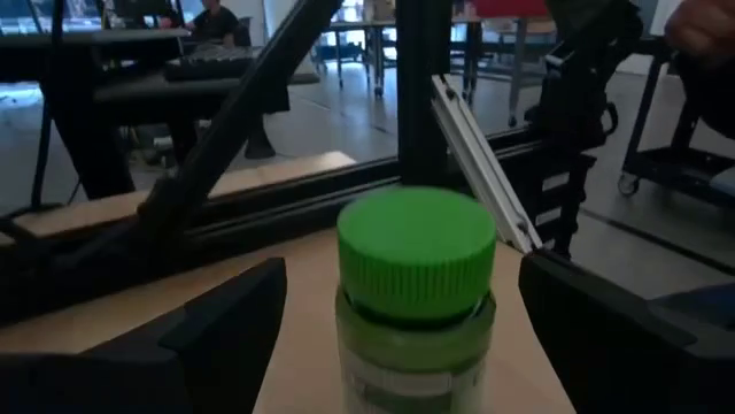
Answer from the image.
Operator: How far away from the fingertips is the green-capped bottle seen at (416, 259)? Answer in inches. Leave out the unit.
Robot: 1.1
